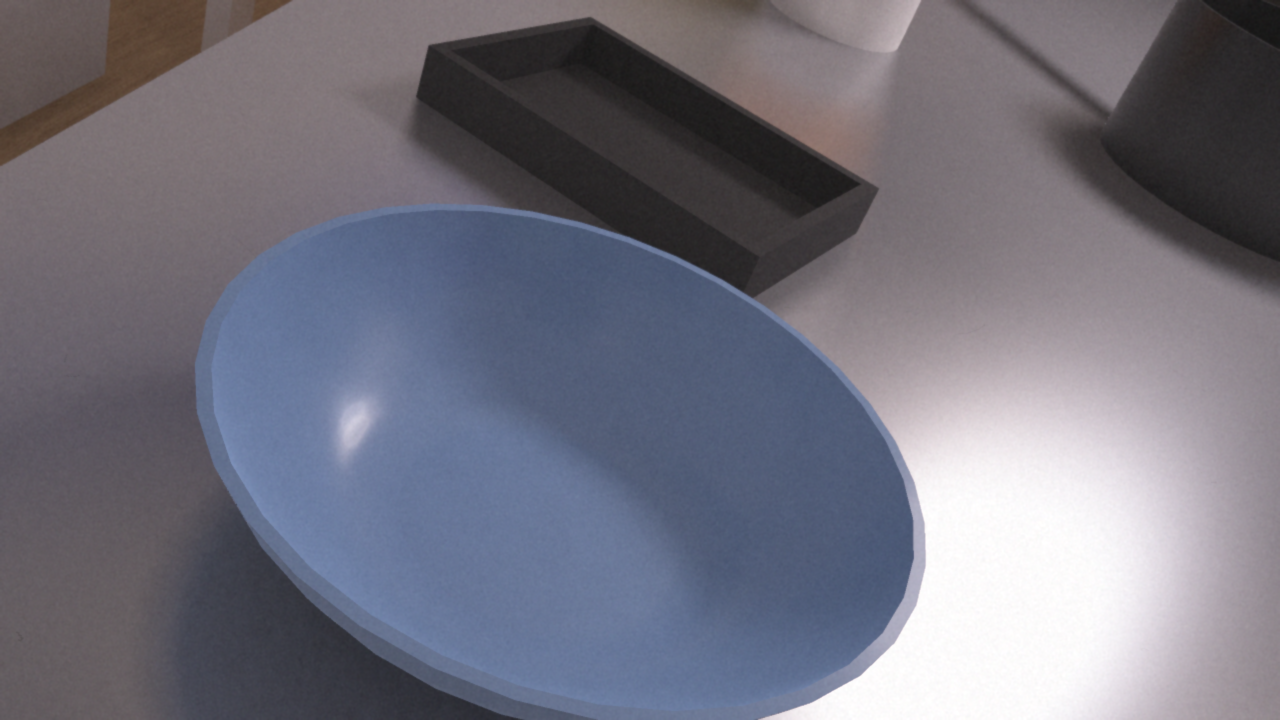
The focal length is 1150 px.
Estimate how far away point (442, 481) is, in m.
0.272
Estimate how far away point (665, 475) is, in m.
0.301
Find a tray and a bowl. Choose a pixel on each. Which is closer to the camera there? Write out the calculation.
Tray: at (654, 140), depth ≈ 47.0 cm
Bowl: at (558, 467), depth ≈ 29.0 cm
Depths: 29.0 < 47.0
Closer: bowl
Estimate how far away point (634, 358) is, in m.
0.316
